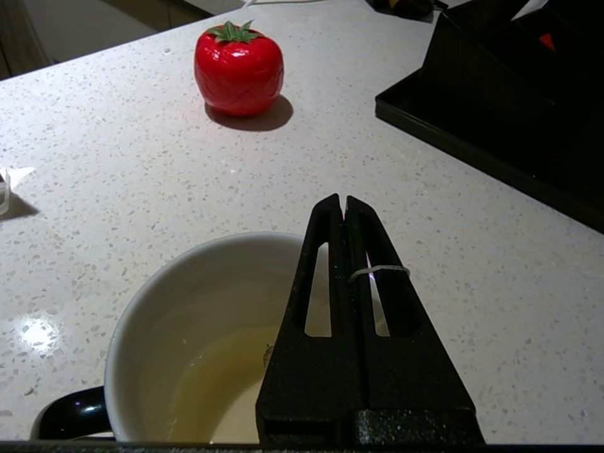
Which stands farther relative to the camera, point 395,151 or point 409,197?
point 395,151

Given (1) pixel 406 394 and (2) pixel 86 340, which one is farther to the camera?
(2) pixel 86 340

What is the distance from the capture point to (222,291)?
0.494ft

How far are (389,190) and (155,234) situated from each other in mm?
176

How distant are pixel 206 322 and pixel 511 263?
0.223m

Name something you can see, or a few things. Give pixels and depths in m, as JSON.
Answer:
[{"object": "upright cup", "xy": [201, 340], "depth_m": 0.151}]

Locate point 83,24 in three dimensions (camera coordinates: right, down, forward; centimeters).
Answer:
(-48.4, -44.9, 92.0)

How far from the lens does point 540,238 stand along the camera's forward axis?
302 mm

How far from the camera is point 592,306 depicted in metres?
0.262

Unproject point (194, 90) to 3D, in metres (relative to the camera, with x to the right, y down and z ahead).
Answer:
(-0.101, -0.128, 0.390)

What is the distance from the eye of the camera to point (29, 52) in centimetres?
120.1

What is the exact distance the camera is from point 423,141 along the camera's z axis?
371mm

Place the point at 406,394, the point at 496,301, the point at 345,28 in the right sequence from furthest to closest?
the point at 345,28 > the point at 496,301 > the point at 406,394

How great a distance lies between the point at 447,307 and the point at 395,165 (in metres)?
0.136

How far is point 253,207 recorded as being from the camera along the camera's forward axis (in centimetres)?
29.5

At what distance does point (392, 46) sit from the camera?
0.498 metres

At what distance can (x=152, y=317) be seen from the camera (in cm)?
13.3

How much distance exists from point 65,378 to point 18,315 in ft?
0.163
